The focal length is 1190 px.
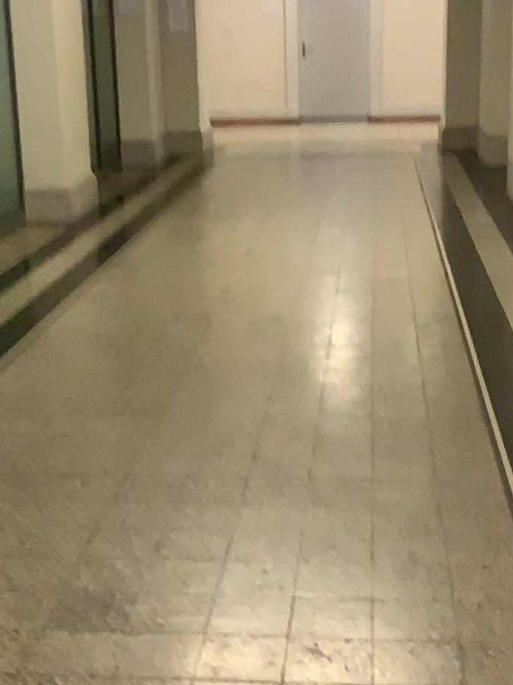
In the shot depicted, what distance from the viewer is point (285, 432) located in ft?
13.8

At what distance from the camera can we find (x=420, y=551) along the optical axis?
3.27m

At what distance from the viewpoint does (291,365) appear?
496cm

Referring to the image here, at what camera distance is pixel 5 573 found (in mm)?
3197

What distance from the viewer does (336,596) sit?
3.03 m

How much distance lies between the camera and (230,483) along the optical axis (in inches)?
148

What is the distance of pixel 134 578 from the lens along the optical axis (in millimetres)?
3149

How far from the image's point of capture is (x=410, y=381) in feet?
15.4
